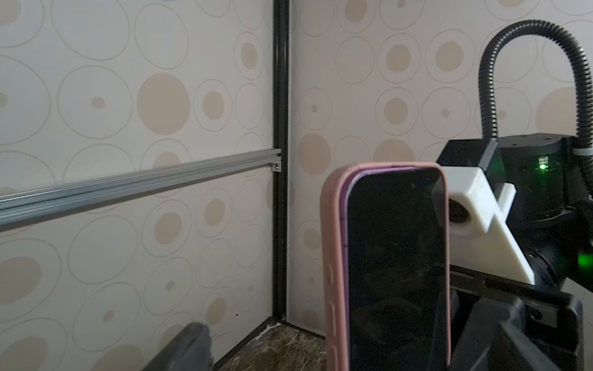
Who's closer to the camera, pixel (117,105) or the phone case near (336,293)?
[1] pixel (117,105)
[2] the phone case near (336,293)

2

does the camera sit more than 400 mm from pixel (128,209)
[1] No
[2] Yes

2

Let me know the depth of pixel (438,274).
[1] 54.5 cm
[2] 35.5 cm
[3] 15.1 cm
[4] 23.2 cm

3

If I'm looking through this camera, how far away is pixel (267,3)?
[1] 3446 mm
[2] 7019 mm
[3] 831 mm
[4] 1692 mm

3

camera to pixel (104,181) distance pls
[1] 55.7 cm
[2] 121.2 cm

1

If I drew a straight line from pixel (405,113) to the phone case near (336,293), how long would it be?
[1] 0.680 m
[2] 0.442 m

1

